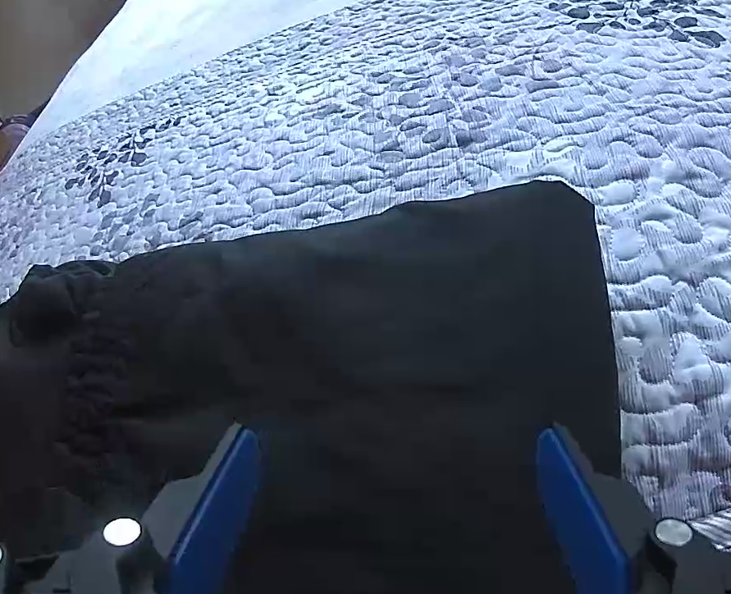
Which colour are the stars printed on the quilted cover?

The printed motifs are leafy sprigs, not stars.

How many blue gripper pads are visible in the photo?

Two blue gripper pads are visible.

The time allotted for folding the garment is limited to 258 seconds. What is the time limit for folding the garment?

The time limit for folding the garment is 258 seconds.

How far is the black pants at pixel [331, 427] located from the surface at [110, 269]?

22.6 cm.

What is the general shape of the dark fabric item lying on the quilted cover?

The dark fabric item is roughly rectangular.

